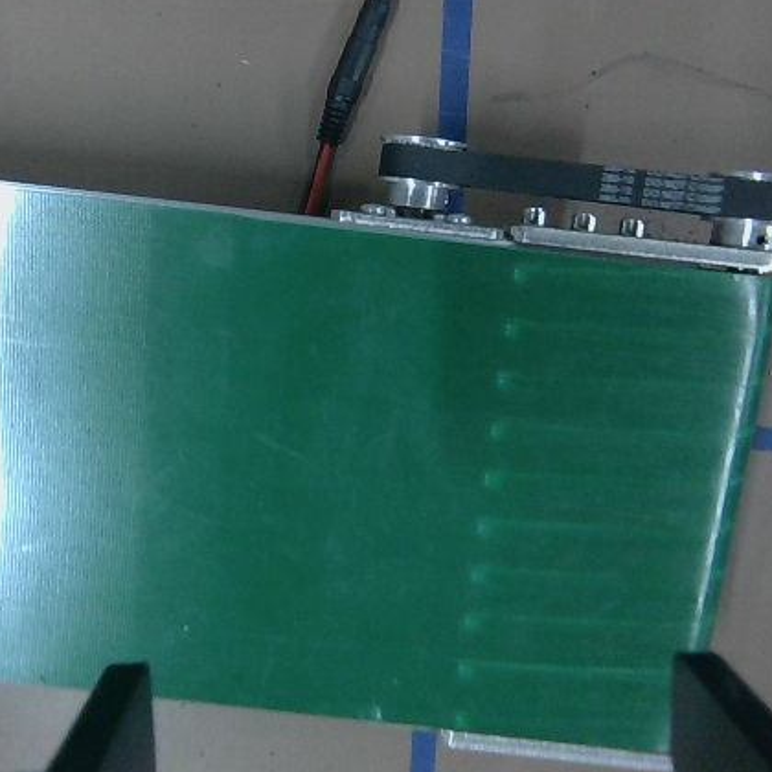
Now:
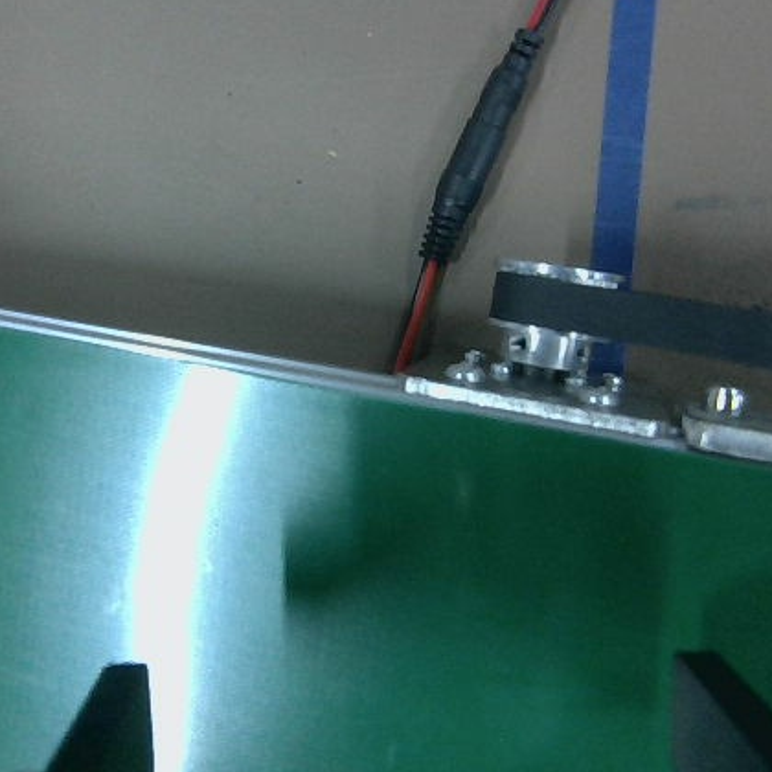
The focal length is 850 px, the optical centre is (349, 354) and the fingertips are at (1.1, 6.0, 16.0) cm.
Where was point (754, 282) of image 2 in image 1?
[544, 150]
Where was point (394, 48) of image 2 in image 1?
out of view
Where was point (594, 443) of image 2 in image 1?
[458, 246]
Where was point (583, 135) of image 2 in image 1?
[428, 49]
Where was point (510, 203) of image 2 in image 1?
[379, 99]
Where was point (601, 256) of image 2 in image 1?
[444, 135]
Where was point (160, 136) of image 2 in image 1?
[102, 48]
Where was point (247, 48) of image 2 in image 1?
out of view
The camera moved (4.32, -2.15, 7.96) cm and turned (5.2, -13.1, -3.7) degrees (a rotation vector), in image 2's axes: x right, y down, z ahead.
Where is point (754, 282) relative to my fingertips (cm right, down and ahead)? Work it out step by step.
Match in image 1: (544, 150)
Lens distortion: small
Without the rotation = (544, 150) rotated by (-5.2, 13.1, 3.7) degrees = (770, 237)
Shift in y = 237 - 282 = -45 px
Pixels from centre = 237 - 354 = -117 px
Depth = (focal length * move down - pixels from centre * move ahead) / shift = (850 * (-2.15) - (-117) * 7.96) / (-45) = (-1827.5 - (-931.32)) / (-45) = -896.18 / (-45) = 19.9 cm
Right of the camera = (x - centre x) * depth / focal length = (754 - 349) * 19.9 / 850 = 9.5 cm
Down from the camera = (y - centre y) * depth / focal length = (282 - 354) * 19.9 / 850 = -1.7 cm
From the fingertips = (right, down, depth) - fingertips = (9.5, -1.7, 19.9) - (1.1, 6.0, 16.0) = (8.4, -7.7, 3.9) cm
Between the fingers? no
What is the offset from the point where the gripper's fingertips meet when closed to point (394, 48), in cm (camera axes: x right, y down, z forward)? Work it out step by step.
Match in image 1: out of view, so can't triangulate
Depth by eye ~ 22.1 cm
Right of the camera = (x - centre x) * depth / focal length = (394 - 349) * 22.1 / 850 = 1.2 cm
Down from the camera = (y - centre y) * depth / focal length = (48 - 354) * 22.1 / 850 = -8.0 cm
From the fingertips = (right, down, depth) - fingertips = (1.2, -8.0, 22.1) - (1.1, 6.0, 16.0) = (0.1, -14.0, 6.1) cm
Between the fingers? no
